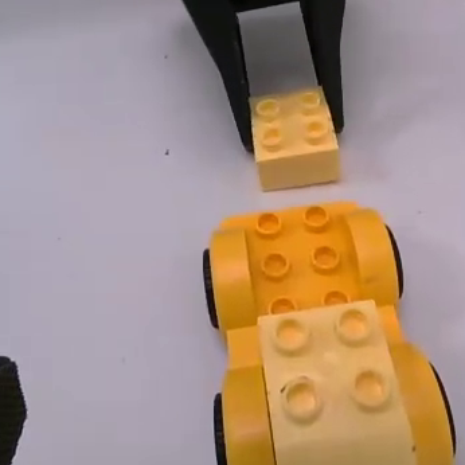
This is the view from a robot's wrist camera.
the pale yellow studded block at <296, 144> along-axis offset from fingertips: 12.2 cm.
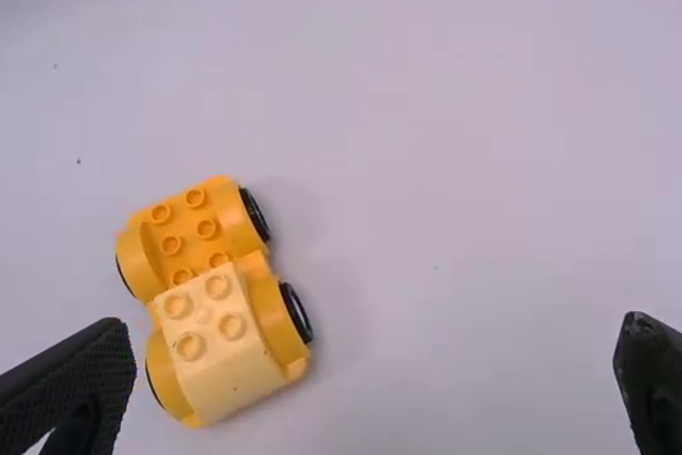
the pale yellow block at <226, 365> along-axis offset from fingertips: 5.6 cm.
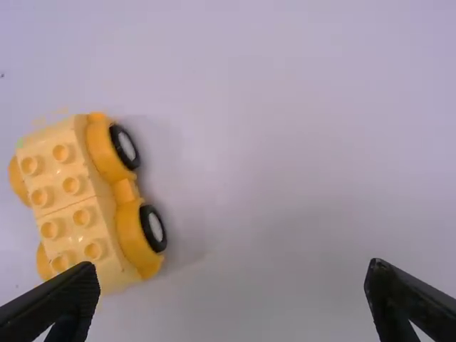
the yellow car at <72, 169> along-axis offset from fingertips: 4.8 cm.
